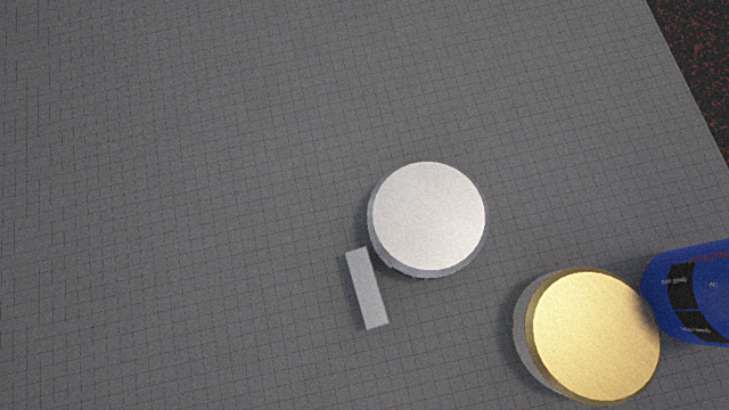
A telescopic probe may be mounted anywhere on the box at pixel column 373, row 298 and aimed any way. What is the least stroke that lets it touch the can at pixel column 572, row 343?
approximately 0.09 meters

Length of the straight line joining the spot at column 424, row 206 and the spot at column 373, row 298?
approximately 0.07 meters

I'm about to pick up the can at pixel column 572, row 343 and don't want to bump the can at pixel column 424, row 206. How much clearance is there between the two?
approximately 0.04 meters

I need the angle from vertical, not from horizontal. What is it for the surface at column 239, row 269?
approximately 90°

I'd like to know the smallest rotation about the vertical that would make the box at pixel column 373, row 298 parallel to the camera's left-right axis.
approximately 73°

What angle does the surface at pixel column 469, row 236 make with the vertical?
approximately 90°

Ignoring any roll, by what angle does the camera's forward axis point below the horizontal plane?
approximately 75°

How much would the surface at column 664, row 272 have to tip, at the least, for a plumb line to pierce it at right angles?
approximately 90°

